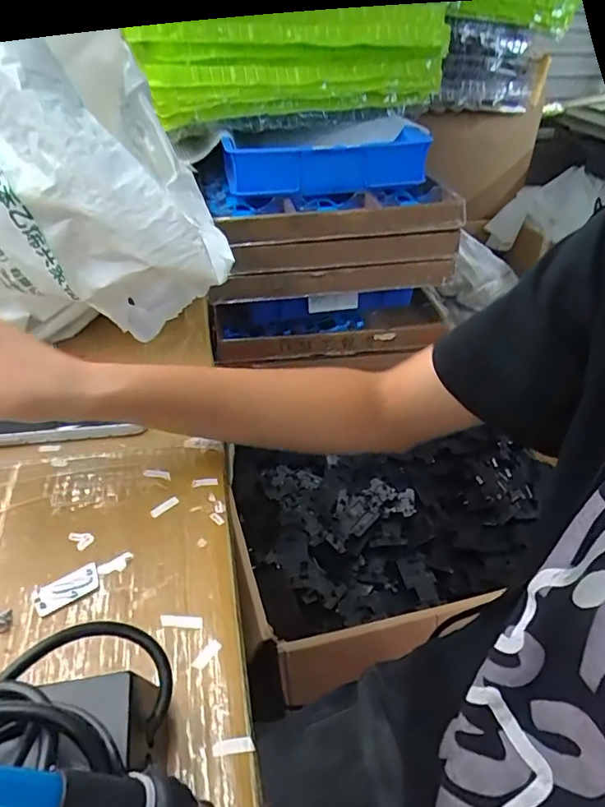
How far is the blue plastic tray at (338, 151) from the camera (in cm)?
97.9
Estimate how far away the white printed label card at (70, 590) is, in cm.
29.7
